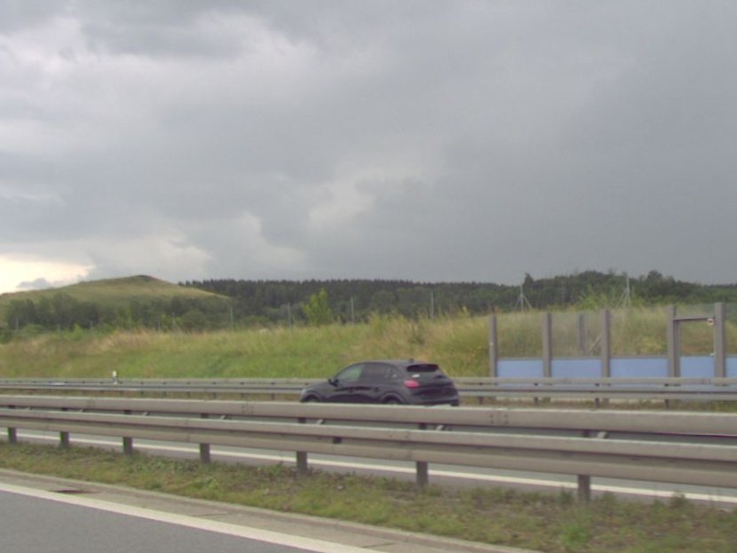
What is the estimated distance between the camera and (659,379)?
75.3 ft

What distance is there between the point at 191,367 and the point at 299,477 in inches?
1318

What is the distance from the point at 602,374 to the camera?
24.1 metres

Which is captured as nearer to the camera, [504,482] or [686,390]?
[504,482]

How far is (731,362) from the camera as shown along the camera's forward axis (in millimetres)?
21537

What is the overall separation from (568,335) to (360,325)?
34.0 ft

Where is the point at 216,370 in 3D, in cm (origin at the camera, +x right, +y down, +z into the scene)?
(-689, 421, 4120)

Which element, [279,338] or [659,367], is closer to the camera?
[659,367]

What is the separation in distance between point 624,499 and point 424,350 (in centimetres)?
2507

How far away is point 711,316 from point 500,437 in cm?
1939

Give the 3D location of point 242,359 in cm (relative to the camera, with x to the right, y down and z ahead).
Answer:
(-564, 370, 4084)

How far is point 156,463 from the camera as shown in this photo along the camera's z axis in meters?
12.8

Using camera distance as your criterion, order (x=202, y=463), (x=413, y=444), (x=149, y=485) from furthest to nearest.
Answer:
(x=202, y=463) → (x=149, y=485) → (x=413, y=444)

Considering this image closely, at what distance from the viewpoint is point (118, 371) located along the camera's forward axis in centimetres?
4758

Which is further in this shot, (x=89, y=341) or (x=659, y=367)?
(x=89, y=341)

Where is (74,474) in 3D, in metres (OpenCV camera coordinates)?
(-4.11, 2.70, 12.68)

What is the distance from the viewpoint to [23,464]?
14107mm

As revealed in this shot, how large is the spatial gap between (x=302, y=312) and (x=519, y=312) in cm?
2303

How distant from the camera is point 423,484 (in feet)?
31.1

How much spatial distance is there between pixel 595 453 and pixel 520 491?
2082 millimetres

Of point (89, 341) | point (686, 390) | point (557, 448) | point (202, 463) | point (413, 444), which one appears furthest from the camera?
point (89, 341)

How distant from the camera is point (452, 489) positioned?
9.53 m

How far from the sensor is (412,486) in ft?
31.4
